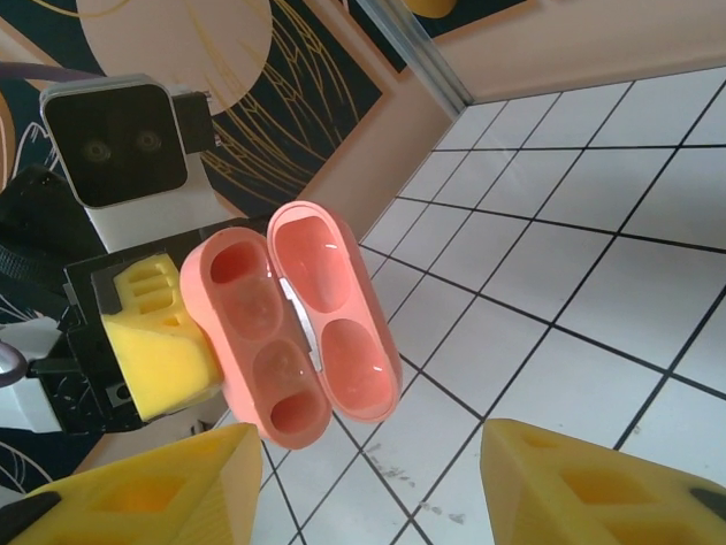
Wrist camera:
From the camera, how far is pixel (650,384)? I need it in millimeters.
304 millimeters
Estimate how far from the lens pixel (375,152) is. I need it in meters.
0.795 meters
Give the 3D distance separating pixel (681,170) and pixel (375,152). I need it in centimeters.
49.2 centimeters
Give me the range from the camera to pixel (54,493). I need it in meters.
0.064 meters
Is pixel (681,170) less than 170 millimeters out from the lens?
nope
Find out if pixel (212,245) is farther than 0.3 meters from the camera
nope
